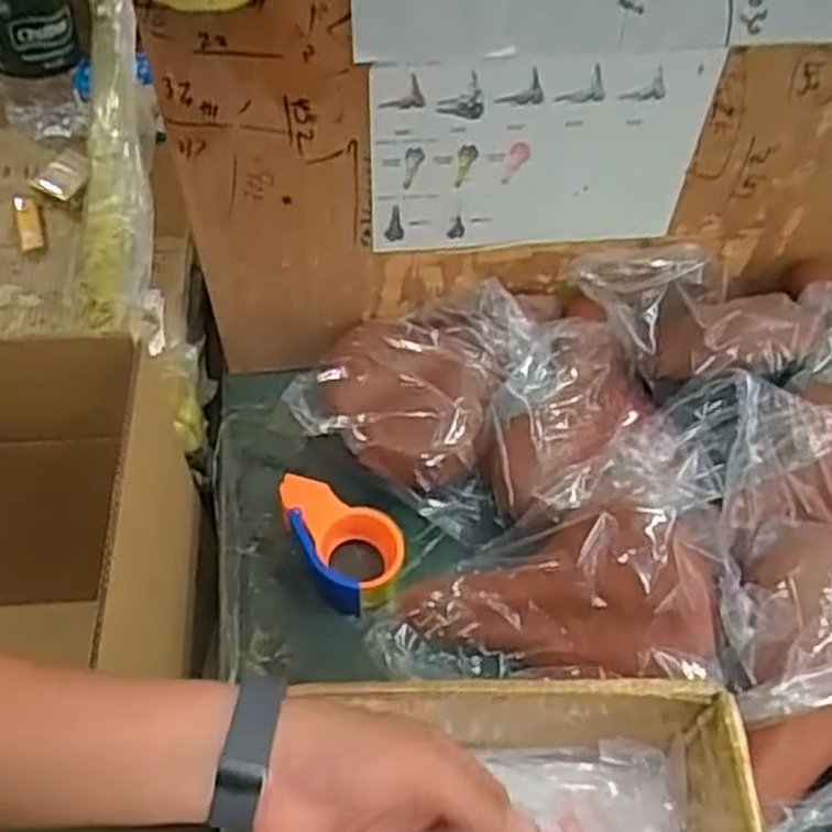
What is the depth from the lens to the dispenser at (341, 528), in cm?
81.2
